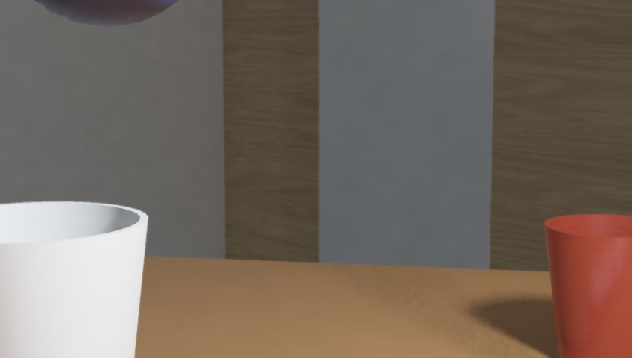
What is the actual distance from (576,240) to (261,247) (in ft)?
12.625

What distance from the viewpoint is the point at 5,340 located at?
0.449 metres

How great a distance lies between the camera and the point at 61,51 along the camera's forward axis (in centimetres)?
402.2

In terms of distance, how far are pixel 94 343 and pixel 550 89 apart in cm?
316.5

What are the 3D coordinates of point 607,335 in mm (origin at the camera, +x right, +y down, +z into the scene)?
(154, 83, 652)

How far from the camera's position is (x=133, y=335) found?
0.485 m

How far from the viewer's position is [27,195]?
399.0 cm

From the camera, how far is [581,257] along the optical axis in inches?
25.44

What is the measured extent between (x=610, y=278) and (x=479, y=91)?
7.254ft

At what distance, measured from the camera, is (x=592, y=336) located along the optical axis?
65.5cm

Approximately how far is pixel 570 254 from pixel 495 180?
3.068m

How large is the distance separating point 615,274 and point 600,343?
0.040 meters

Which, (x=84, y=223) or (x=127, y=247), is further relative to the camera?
(x=84, y=223)

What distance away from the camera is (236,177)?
4528mm

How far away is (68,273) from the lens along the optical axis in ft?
1.467

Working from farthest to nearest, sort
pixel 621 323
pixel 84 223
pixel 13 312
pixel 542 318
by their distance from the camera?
pixel 542 318, pixel 621 323, pixel 84 223, pixel 13 312

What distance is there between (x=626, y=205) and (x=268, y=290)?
2.688 meters

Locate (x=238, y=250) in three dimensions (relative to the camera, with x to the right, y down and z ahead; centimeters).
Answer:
(-28.8, 26.6, 456.7)

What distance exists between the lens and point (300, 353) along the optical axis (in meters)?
0.700

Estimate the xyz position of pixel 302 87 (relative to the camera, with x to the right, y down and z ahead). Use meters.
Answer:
(-0.045, -0.312, 4.232)

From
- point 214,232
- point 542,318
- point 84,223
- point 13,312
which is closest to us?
point 13,312

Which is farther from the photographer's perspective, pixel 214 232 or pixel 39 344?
pixel 214 232

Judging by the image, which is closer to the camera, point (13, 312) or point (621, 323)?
point (13, 312)
